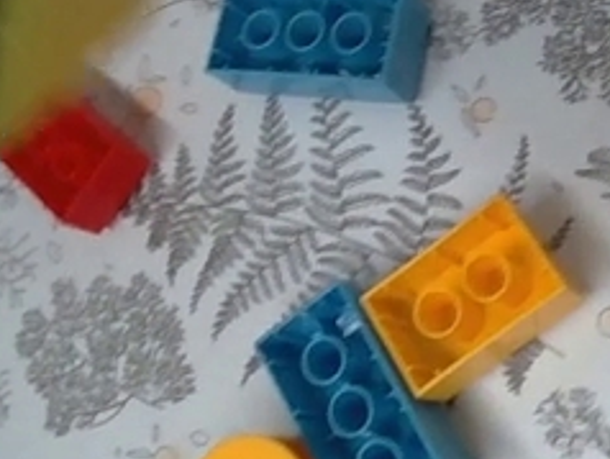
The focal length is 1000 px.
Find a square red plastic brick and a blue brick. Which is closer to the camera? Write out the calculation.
Square red plastic brick: at (73, 162), depth ≈ 33.1 cm
Blue brick: at (388, 450), depth ≈ 26.2 cm
Depths: 26.2 < 33.1
Answer: blue brick
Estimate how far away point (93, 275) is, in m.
0.337
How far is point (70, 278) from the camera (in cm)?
34.1
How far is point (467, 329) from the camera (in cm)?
26.2
